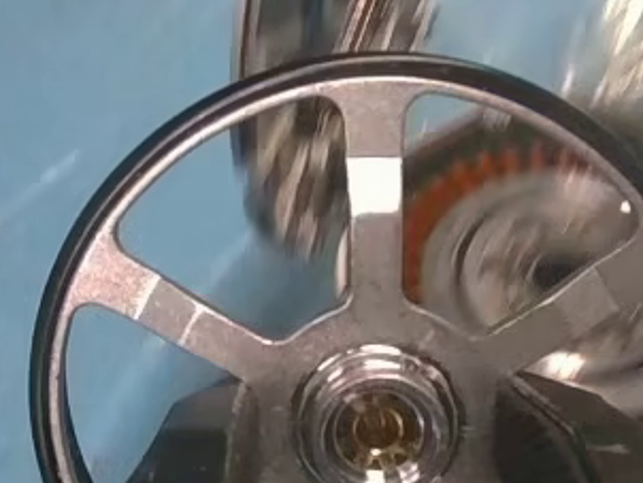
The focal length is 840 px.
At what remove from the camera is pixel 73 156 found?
0.795 ft

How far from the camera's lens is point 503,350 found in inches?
3.75

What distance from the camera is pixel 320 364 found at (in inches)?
3.73

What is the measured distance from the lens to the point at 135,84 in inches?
10.24

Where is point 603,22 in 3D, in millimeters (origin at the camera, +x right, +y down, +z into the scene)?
(88, -68, 273)

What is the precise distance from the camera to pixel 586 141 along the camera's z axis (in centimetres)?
9.0

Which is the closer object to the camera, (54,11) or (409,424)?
(409,424)

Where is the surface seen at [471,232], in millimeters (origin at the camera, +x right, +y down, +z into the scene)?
(32, -1, 183)

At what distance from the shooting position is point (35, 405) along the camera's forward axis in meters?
0.095

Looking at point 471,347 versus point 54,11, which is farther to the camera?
point 54,11

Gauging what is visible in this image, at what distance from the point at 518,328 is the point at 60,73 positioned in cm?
20.7

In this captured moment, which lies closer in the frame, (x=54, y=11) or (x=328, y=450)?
(x=328, y=450)

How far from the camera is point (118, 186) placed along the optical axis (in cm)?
9.5

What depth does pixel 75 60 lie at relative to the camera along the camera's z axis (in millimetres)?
267

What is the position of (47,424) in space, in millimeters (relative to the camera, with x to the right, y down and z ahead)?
(-32, 21, 95)

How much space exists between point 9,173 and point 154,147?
0.160 metres

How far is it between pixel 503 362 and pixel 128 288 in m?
0.043

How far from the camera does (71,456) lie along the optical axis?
9.6cm

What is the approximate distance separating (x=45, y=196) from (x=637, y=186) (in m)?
0.181
